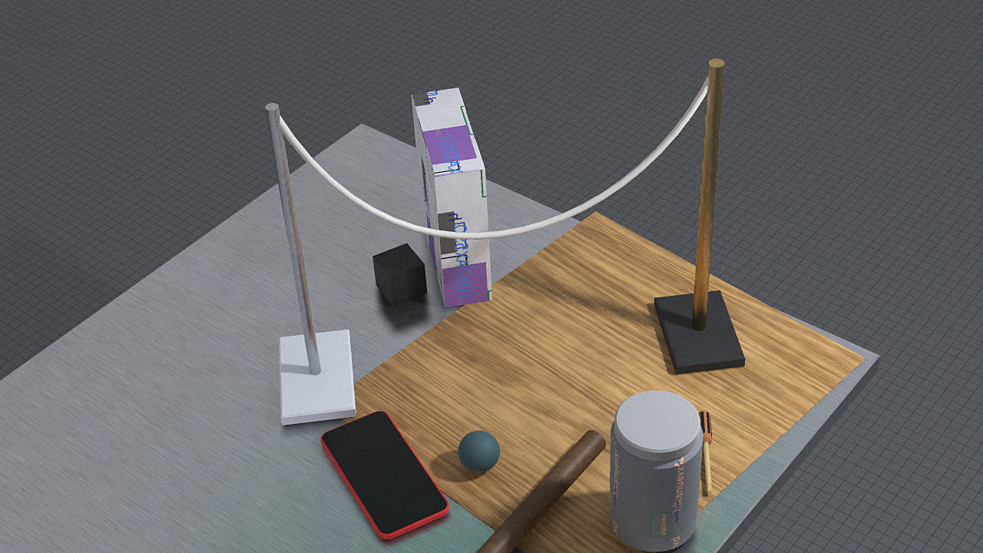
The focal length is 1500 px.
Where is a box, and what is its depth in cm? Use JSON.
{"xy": [452, 195], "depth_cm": 162.3}
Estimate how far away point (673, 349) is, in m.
1.639
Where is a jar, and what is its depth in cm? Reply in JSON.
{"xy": [655, 471], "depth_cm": 136.6}
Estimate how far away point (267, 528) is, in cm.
149.3
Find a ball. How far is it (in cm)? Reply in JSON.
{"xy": [478, 451], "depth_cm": 150.7}
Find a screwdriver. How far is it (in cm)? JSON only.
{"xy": [706, 442], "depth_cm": 154.1}
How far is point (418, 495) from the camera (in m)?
1.505
